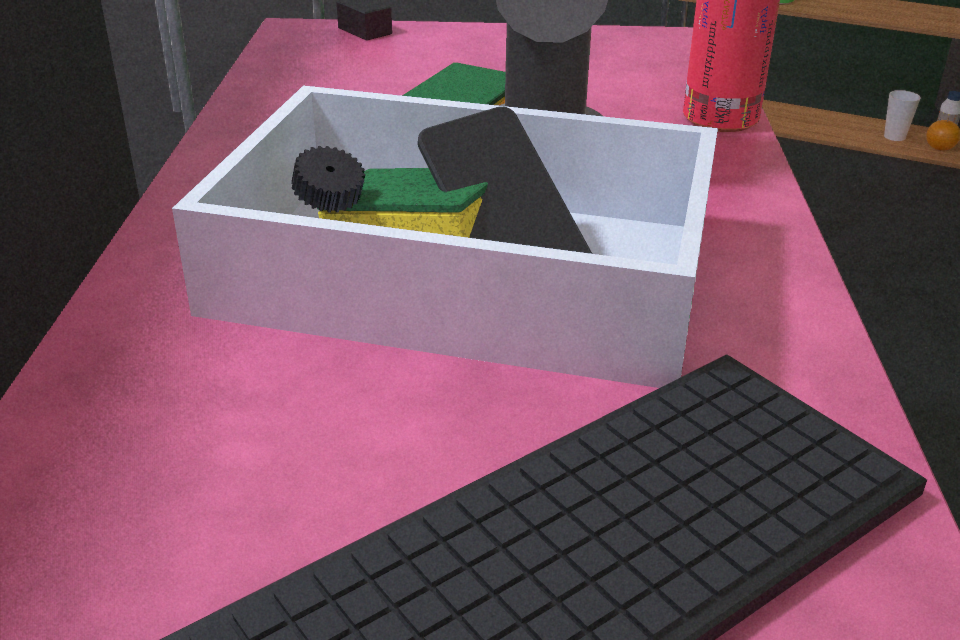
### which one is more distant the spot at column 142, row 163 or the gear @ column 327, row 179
The spot at column 142, row 163.

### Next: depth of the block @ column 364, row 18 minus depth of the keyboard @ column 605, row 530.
583 mm.

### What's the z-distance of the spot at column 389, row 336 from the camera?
613 mm.

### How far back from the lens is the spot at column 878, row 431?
556 mm.

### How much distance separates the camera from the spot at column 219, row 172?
641 mm.

